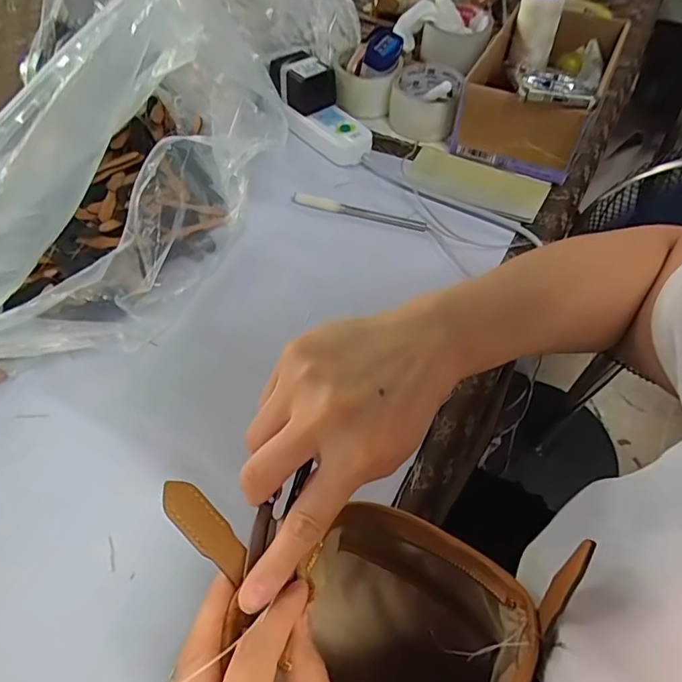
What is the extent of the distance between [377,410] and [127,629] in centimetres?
25.0

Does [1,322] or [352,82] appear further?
[352,82]

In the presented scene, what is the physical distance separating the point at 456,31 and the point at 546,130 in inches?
8.98

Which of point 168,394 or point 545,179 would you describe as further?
point 545,179

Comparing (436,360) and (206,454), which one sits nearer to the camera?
(436,360)

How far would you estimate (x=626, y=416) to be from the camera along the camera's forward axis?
1.156 meters

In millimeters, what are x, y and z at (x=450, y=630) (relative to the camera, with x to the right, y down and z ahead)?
(66, 176, 308)

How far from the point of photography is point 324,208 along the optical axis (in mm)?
557

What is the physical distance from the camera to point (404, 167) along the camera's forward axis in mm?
568

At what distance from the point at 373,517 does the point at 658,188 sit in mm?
437

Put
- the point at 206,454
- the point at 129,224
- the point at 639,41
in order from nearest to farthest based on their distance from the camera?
the point at 206,454 → the point at 129,224 → the point at 639,41

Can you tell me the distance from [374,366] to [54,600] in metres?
0.288

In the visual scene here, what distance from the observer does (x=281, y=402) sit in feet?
0.786

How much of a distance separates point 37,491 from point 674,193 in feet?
2.080

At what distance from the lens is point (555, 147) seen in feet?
1.765

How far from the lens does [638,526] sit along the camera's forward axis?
0.236 metres

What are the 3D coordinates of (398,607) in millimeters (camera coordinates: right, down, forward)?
(36, 169, 321)

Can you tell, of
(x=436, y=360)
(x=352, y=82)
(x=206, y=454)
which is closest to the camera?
(x=436, y=360)

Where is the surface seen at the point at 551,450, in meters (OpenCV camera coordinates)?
(0.438, 0.229, 1.066)

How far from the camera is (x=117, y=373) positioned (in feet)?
1.444

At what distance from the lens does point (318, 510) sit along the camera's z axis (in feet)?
0.745

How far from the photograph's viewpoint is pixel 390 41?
0.612 metres

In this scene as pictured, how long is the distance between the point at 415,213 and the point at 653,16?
0.603 m
